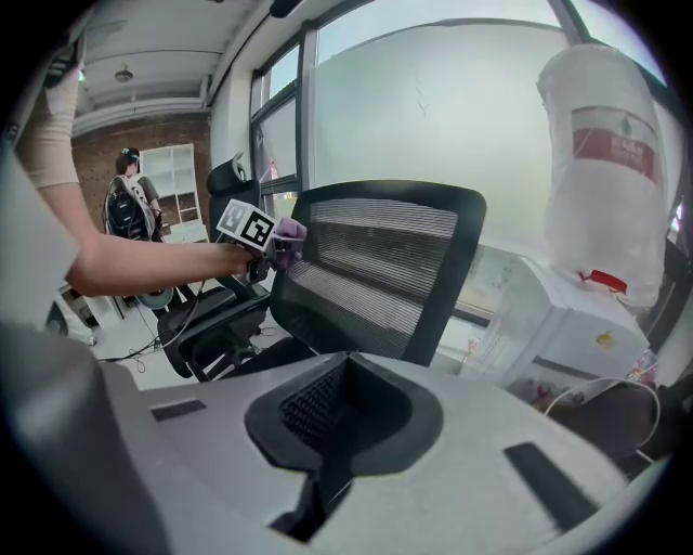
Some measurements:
- Tell me the distance from the viewpoint to point (444, 243). No need to be exact.
- 0.23 m
- What is the depth value of point (279, 206)? No need to be exact.
- 1.77 m
- depth of point (209, 185)
No need to be exact.
- 0.67 m
- How far does point (394, 258) lie from the point of view of this shot? No need to be exact.
- 0.29 m
- What is the distance between point (484, 181) and point (444, 243), measured point to point? No need to be exact.
- 0.69 m
